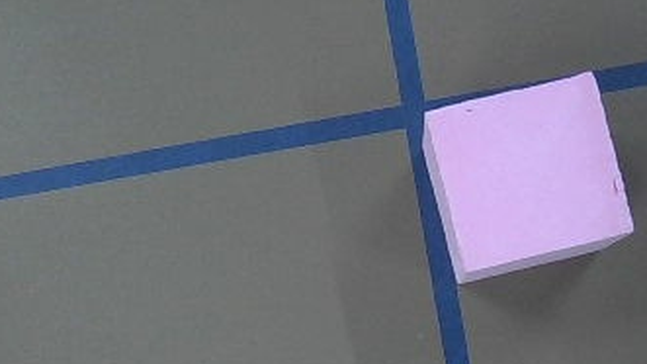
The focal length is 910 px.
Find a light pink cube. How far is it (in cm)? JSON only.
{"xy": [524, 179], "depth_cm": 32.6}
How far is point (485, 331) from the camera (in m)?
0.386
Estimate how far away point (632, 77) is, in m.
0.386
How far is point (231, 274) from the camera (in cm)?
39.2
